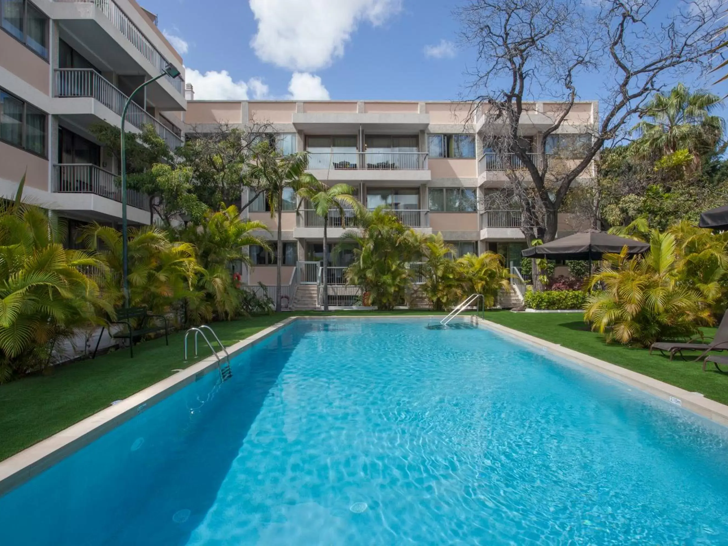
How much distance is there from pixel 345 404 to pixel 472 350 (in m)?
5.06

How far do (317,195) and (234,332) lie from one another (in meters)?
7.91

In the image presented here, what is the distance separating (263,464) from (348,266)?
54.1 ft

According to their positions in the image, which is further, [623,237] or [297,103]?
[297,103]

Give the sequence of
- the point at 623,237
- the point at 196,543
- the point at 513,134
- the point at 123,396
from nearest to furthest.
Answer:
the point at 196,543 → the point at 123,396 → the point at 623,237 → the point at 513,134

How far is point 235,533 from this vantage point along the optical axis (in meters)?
3.51

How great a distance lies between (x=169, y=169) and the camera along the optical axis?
1453 cm

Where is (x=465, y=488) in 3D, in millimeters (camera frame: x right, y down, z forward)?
(947, 1999, 4093)

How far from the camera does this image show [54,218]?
855 cm

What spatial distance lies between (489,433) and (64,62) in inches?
656

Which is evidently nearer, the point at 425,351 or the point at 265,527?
the point at 265,527

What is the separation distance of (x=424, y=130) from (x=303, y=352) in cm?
1710

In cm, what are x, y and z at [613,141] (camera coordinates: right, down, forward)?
(1108, -583, 1931)

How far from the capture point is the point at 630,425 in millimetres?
5459

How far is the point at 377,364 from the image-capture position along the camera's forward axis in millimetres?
9371

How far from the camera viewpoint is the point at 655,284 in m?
9.29

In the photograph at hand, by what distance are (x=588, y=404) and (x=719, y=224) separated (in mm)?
3138

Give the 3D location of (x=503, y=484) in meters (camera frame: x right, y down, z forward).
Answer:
(1.32, 2.00, 4.16)

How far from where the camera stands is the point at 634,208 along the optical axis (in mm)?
19428

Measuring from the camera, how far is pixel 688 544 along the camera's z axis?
10.5 ft

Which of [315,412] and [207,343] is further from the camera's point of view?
[207,343]

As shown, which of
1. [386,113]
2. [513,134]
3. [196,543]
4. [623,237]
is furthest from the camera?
[386,113]

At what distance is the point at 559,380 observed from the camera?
7.65 metres
